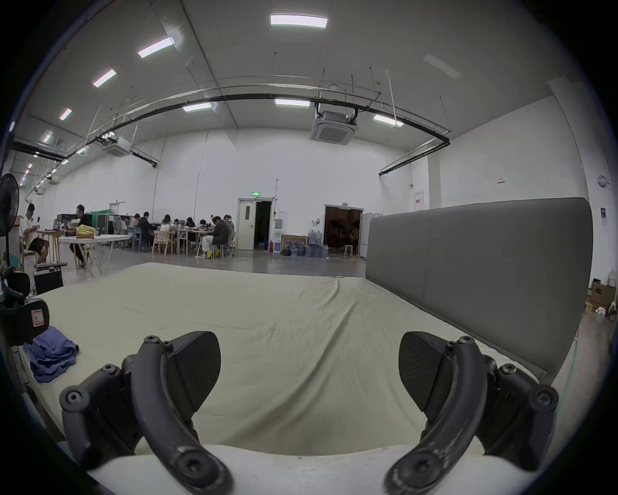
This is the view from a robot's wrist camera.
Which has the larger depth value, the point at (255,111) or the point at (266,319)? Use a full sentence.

Comparing the point at (266,319) and the point at (255,111), the more distant object is the point at (255,111).

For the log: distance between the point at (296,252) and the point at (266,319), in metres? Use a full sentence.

The real-world distance between the point at (296,252) and the point at (266,319) is approximately 5.97 m.

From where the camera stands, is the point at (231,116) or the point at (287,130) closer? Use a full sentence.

When the point at (231,116) and the point at (287,130) are compared by distance to the camera, the closer is the point at (231,116).

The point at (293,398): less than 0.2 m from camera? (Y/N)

N.

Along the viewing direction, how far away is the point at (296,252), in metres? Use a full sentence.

The point at (296,252) is at a depth of 6.61 m.

